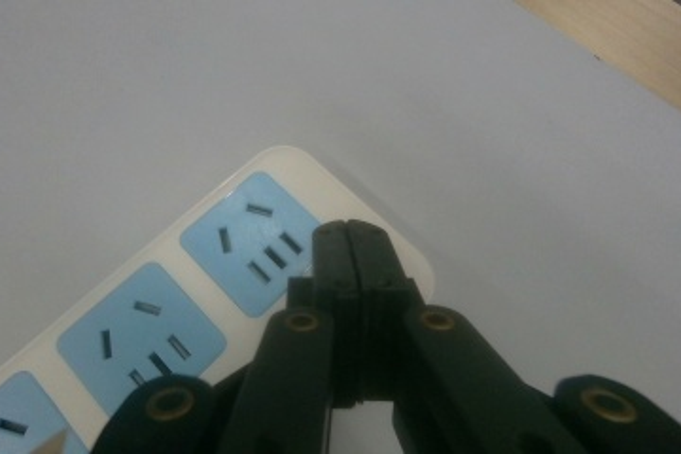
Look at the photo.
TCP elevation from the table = 4.0 cm
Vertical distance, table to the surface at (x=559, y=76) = 0.0 cm
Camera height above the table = 14.7 cm
